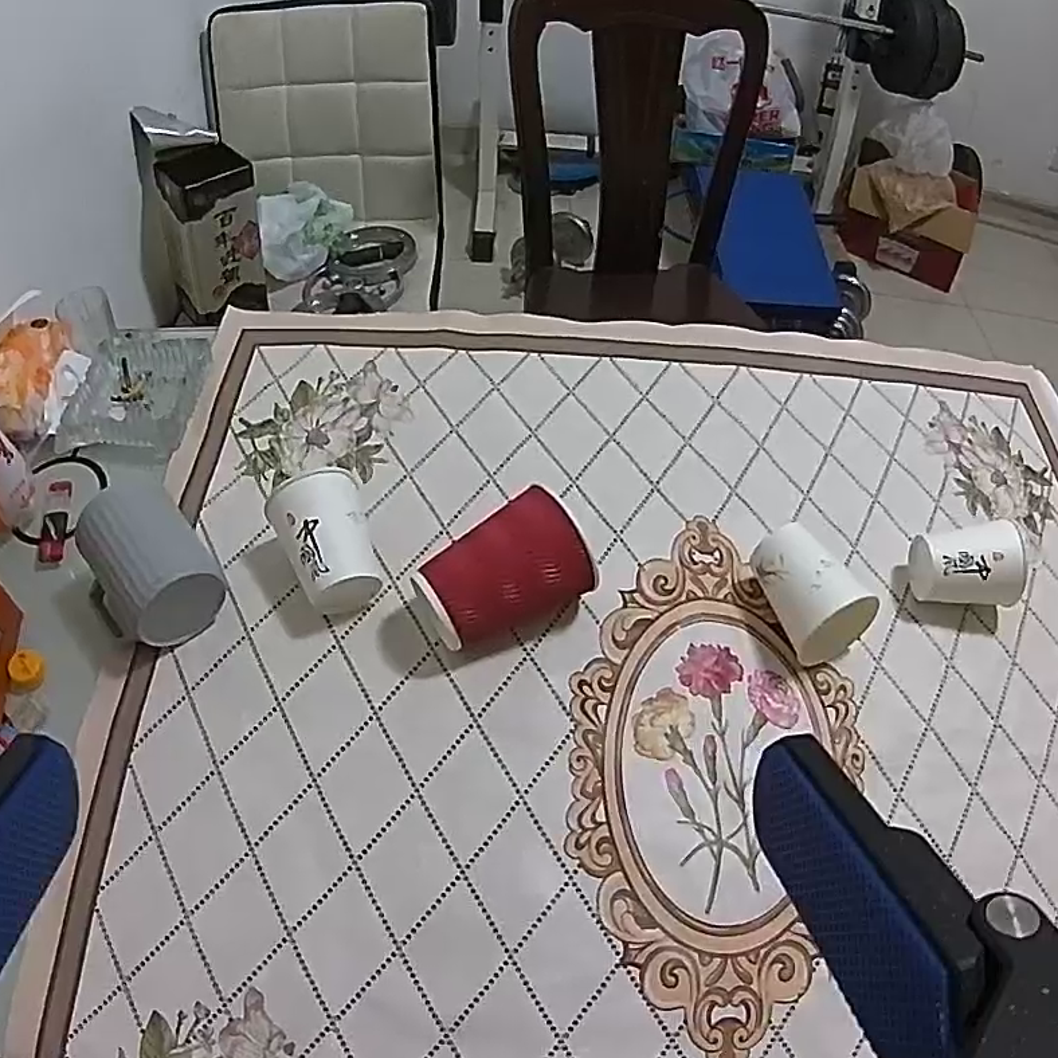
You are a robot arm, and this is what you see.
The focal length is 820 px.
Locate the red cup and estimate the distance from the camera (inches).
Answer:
506,569, 21.4 inches
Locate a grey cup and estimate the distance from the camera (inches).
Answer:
151,563, 21.6 inches
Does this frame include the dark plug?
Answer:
No.
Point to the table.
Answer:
406,865
